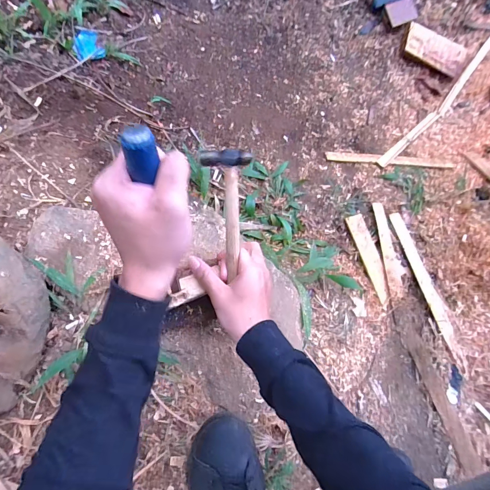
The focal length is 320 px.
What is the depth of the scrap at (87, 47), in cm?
74.0
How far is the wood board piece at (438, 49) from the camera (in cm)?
108.6
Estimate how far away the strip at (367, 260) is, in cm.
78.2
